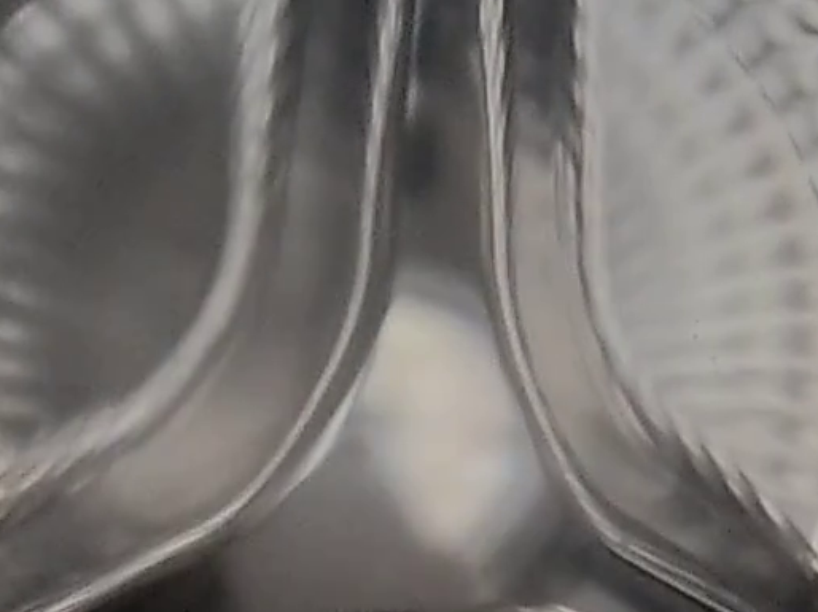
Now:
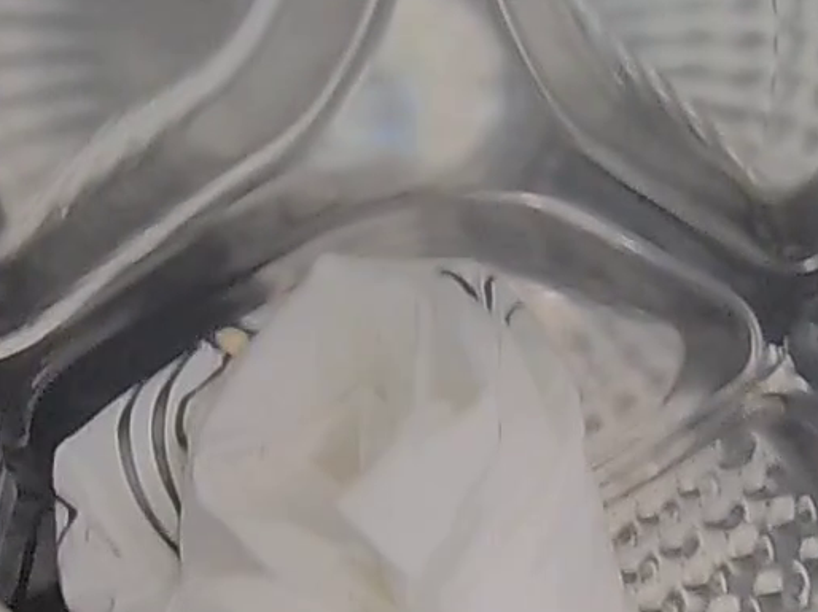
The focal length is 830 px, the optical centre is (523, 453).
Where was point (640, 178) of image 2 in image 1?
[680, 568]
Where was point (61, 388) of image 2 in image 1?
out of view
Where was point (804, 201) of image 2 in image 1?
out of view
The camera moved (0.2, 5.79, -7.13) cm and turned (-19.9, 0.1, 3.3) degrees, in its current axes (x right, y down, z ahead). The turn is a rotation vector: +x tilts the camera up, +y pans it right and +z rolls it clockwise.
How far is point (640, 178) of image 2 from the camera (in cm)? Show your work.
In image 1: (680, 568)
Lens distortion: too large to triangulate
Estimated depth ≈ 34.6 cm
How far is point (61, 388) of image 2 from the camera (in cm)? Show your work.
In image 1: out of view, so can't triangulate
Estimated depth ≈ 30.4 cm
